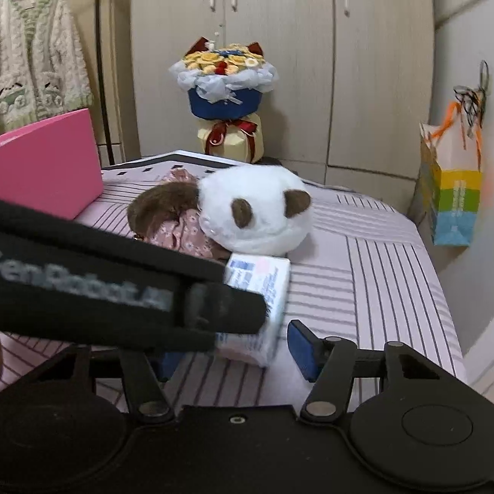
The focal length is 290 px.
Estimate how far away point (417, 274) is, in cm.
21.2
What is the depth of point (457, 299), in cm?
52.0
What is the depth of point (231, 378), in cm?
14.3
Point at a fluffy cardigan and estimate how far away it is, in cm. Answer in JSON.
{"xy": [28, 74], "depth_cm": 64.9}
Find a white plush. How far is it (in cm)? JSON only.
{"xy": [271, 234], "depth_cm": 18.1}
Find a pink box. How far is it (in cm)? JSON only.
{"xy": [43, 165], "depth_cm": 21.1}
